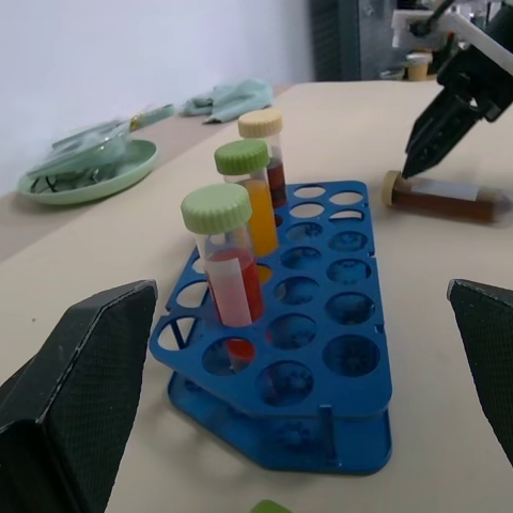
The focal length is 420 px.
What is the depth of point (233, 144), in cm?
27.2
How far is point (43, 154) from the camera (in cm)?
65.9
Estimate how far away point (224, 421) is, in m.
0.232
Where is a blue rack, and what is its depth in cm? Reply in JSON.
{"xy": [305, 408], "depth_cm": 18.4}
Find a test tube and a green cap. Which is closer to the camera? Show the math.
Test tube: at (467, 202), depth ≈ 36.0 cm
Green cap: at (215, 208), depth ≈ 19.7 cm
Depths: 19.7 < 36.0
Closer: green cap
